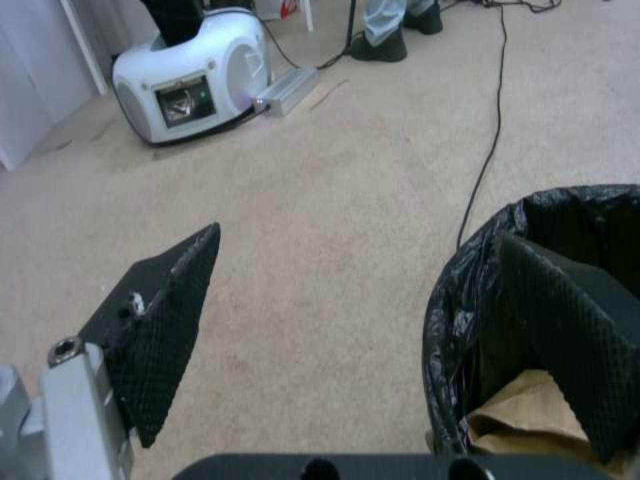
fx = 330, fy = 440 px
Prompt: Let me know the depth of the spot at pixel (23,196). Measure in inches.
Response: Close to 42.3 in.

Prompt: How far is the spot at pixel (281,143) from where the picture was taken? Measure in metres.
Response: Around 0.941 m.

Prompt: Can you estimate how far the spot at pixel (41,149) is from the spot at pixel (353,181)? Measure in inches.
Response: Best guess: 54.8 in.

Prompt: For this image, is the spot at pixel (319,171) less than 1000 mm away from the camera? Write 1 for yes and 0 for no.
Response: 1

